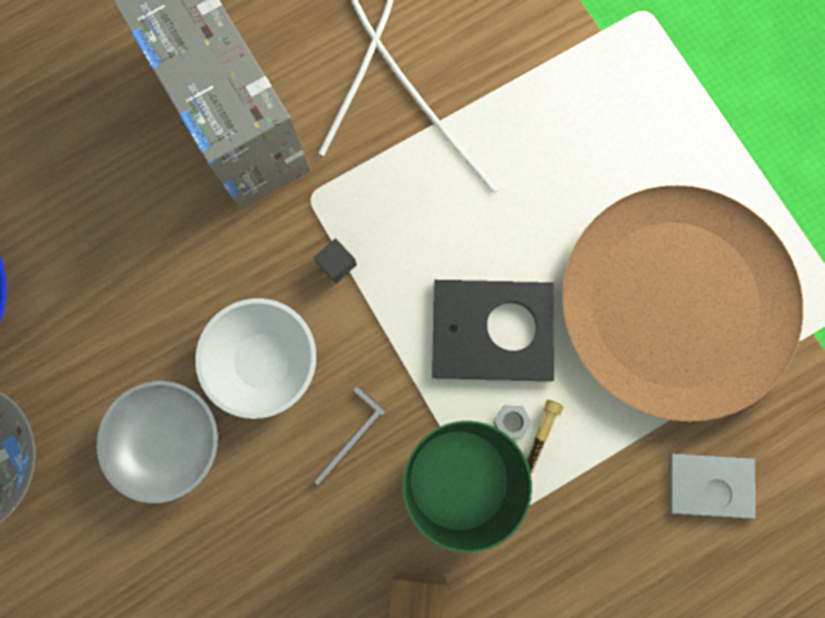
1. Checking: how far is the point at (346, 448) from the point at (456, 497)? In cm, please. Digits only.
9.5
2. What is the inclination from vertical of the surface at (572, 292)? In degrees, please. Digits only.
56
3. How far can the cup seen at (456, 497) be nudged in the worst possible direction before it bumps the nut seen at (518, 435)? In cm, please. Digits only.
0.8
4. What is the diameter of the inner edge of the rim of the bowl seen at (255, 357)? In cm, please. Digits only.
8.7
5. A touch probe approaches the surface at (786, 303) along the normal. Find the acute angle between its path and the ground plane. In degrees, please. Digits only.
57
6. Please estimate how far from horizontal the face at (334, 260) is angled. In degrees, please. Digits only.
0
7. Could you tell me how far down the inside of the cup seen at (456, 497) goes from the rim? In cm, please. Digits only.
10.1
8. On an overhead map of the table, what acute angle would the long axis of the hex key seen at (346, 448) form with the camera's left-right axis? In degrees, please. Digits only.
49
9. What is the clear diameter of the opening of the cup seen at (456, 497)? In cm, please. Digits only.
8.3
